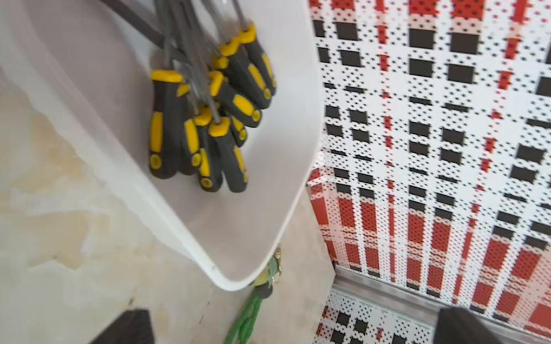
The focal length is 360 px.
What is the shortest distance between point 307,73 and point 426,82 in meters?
0.120

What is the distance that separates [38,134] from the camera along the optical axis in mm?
178

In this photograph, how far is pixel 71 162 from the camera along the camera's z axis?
0.643 feet

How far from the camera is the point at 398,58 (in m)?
0.323

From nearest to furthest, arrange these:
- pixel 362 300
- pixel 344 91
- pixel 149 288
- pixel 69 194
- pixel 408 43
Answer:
pixel 69 194 → pixel 149 288 → pixel 408 43 → pixel 344 91 → pixel 362 300

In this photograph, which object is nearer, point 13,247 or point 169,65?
point 13,247

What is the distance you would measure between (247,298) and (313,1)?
28.9 cm

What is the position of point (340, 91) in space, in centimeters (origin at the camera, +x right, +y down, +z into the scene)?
(7.2, -8.5, 39.2)

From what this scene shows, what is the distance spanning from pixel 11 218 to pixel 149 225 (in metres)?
0.086

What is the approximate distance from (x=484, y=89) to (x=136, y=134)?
282 millimetres

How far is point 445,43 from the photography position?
287mm

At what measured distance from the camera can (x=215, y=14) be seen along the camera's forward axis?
24.0 cm

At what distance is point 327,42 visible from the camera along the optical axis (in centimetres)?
34.7

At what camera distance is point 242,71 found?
0.265 metres

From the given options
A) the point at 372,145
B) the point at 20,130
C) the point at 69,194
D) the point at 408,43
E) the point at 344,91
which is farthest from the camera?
the point at 372,145

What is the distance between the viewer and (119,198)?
0.230 meters

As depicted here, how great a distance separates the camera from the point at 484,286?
1.835 ft

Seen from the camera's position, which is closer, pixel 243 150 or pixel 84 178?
pixel 84 178

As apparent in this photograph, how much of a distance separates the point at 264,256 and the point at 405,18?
0.211 meters

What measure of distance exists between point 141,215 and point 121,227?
1.4cm

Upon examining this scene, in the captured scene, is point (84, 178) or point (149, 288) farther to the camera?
point (149, 288)

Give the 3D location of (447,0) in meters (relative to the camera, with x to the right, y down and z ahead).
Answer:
(0.132, -0.123, 0.259)

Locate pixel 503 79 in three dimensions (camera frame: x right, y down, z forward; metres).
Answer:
(0.190, -0.072, 0.288)
